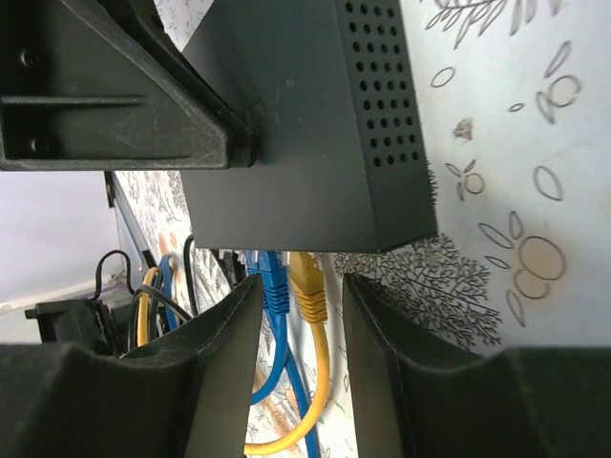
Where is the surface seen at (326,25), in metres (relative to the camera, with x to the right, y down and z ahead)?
(0.005, -0.054, 0.096)

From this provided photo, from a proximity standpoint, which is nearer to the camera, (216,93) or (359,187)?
(359,187)

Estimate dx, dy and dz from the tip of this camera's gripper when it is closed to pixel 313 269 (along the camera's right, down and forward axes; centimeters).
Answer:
(0.5, -0.4, 0.5)

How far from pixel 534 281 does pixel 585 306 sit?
0.038ft

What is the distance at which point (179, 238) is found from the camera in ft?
1.181

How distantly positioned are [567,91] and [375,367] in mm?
70

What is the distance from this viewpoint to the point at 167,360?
0.064 meters

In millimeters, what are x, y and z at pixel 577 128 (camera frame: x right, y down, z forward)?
(56, -22, 77)

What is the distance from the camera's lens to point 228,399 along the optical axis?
84mm

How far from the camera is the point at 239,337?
96mm

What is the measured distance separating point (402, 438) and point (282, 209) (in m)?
0.086

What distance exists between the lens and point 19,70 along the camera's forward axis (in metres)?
0.128

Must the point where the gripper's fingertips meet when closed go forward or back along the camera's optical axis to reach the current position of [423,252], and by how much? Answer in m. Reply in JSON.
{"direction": "back", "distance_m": 0.031}

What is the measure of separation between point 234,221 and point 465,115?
10.8cm

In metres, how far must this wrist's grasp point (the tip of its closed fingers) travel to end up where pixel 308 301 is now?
0.012

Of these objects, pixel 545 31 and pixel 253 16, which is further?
pixel 253 16

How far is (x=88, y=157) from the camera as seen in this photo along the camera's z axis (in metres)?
0.136

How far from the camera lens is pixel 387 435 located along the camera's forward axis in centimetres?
6.9

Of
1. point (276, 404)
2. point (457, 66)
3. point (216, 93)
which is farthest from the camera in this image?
point (276, 404)

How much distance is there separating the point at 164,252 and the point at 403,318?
0.379 metres

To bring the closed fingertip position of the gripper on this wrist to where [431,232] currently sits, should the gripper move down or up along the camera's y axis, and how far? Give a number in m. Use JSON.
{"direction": "up", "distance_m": 0.019}

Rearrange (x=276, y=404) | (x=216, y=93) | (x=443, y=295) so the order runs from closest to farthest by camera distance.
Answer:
(x=443, y=295)
(x=216, y=93)
(x=276, y=404)

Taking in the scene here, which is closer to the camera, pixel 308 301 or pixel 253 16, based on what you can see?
pixel 253 16

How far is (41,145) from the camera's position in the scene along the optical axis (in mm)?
137

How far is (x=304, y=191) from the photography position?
0.120 meters

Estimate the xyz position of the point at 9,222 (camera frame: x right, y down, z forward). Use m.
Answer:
(-0.482, -0.017, 0.602)

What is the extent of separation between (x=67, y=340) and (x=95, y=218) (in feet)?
1.176
